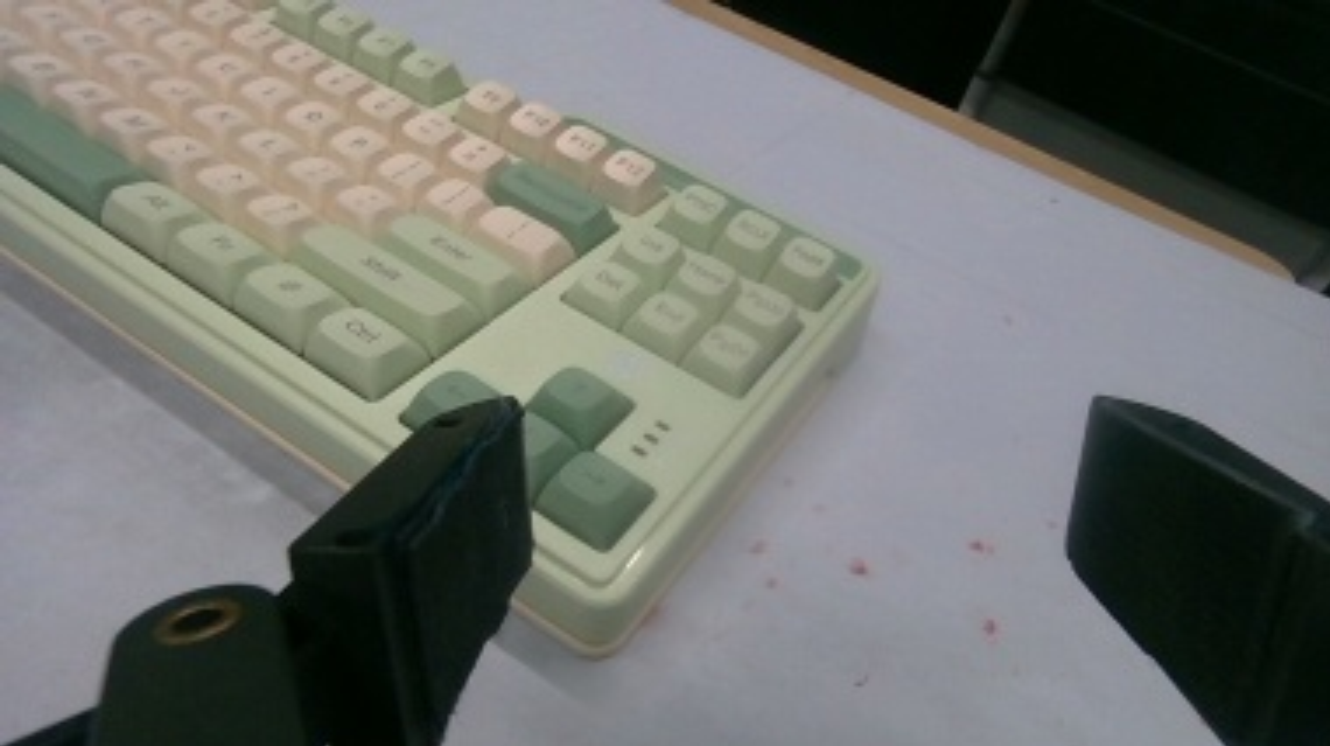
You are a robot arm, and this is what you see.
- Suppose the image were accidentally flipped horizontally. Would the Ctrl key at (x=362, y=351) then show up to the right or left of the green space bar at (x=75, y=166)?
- left
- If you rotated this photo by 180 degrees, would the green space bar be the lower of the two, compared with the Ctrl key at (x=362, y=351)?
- yes
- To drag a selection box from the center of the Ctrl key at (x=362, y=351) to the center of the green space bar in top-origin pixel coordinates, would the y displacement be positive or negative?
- negative
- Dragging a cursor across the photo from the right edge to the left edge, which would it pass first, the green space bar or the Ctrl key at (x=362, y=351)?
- the Ctrl key
